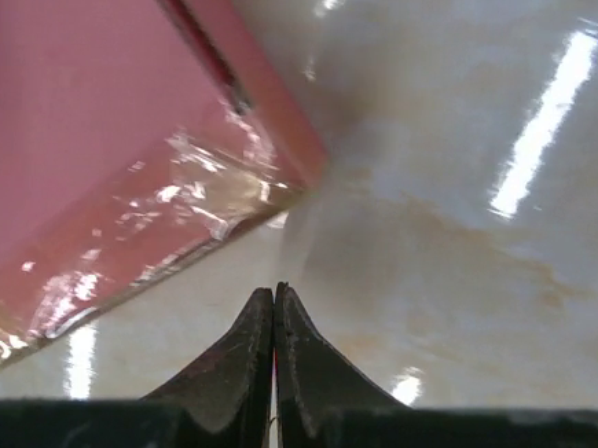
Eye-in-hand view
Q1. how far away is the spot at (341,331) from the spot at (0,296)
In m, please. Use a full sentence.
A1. The distance separating the spot at (0,296) and the spot at (341,331) is roughly 0.102 meters.

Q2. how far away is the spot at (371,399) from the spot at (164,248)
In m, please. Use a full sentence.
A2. The distance separating the spot at (164,248) and the spot at (371,399) is roughly 0.075 meters.

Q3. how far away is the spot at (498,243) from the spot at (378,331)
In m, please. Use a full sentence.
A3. The distance separating the spot at (378,331) and the spot at (498,243) is roughly 0.046 meters.

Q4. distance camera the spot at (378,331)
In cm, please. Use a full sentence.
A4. The spot at (378,331) appears at a camera distance of 16.9 centimeters.

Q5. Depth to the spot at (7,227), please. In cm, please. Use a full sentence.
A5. The spot at (7,227) appears at a camera distance of 14.1 centimeters.

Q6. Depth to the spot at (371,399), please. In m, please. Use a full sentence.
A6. The z-distance from the camera to the spot at (371,399) is 0.077 meters.

